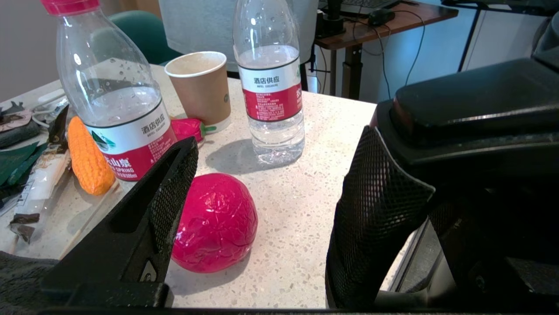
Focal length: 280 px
Work out how long the paper cup is.
=> My estimate is 3.9 inches.
Which is more close to camera, the paper cup or the red foil ball?
=> The red foil ball, by the look of it.
Give me the width of the paper cup, please.
=> 2.6 inches, roughly.
What's the z-distance of the toy corn from the camera?
=> About 12.6 inches from the camera.
